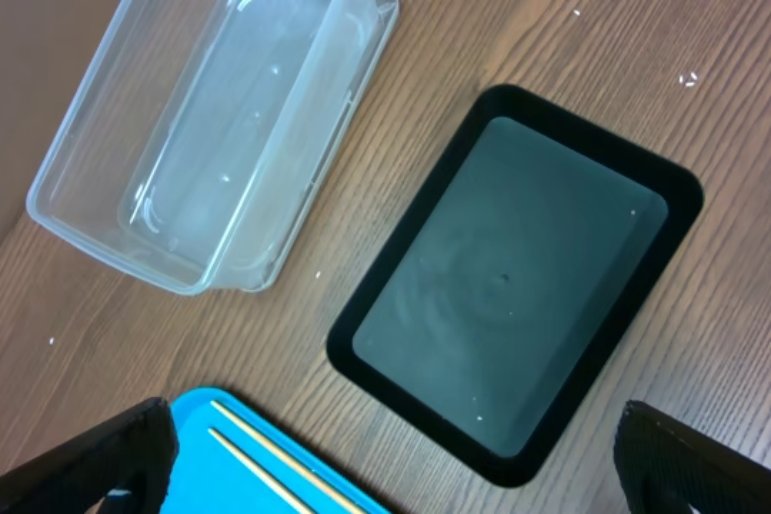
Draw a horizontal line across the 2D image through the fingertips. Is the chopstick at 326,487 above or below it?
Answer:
In the 2D image, the chopstick at 326,487 is below the fingertips.
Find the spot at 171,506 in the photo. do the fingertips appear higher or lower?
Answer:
In the photo, the fingertips appear higher than the spot at 171,506.
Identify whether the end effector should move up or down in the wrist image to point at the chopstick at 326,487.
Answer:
In the camera picture, the vertical way to aim at the chopstick at 326,487 is down.
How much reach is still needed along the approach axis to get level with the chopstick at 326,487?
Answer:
Along the gripper's pointing direction, the chopstick at 326,487 lies ahead of the fingertips by 19.9 cm.
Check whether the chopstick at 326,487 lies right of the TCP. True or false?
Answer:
false
